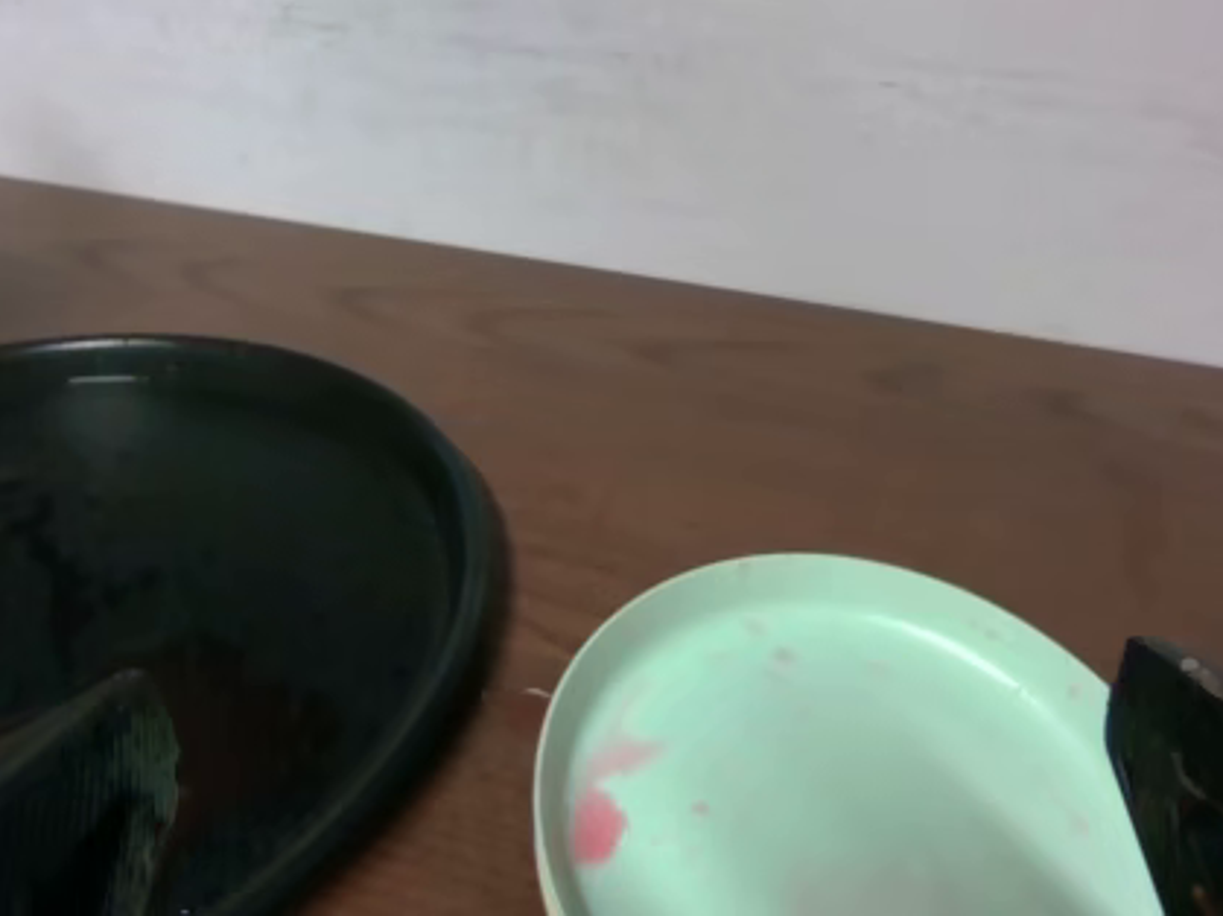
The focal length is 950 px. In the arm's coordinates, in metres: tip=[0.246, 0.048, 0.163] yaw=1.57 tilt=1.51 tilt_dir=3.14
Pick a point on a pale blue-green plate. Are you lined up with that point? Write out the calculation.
Pale blue-green plate: at (915, 713)
Where the gripper would land, going straight down: below the picture
Offset right in the picture ≈ 0.104 m
Offset up in the picture ≈ 0.153 m
Picture right, in the arm's axes = (cos(yaw), sin(yaw)) = (cos(1.57), sin(1.57)) = (0.001, 1.000)
Picture up, in the arm's axes = (-sin(yaw), cos(yaw)) = (-1.000, 0.001)
Move = offset right × picture right + offset up × picture up = 0.104 × (0.001, 1.000) + 0.153 × (-1.000, 0.001) = (-0.153, 0.104) m
Goal = tip + move = (0.246, 0.048) + (-0.153, 0.104) = (0.093, 0.152) m
Length of the move = √((-0.153)² + 0.104²) = 0.185 m
Lined up (within 0.02 m)? 0.185 ≥ 0.02, so no
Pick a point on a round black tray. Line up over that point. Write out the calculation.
Round black tray: at (389, 497)
Where the gripper would land, going straight down: below the picture
Offset right in the picture ≈ -0.090 m
Offset up in the picture ≈ 0.270 m
Picture right, in the arm's axes = (cos(yaw), sin(yaw)) = (cos(1.57), sin(1.57)) = (0.001, 1.000)
Picture up, in the arm's axes = (-sin(yaw), cos(yaw)) = (-1.000, 0.001)
Move = offset right × picture right + offset up × picture up = -0.090 × (0.001, 1.000) + 0.270 × (-1.000, 0.001) = (-0.270, -0.090) m
Goal = tip + move = (0.246, 0.048) + (-0.270, -0.090) = (-0.024, -0.042) m
Length of the move = √((-0.270)² + (-0.090)²) = 0.285 m
Lined up before moving (within 0.02 m)? 0.285 ≥ 0.02, so no
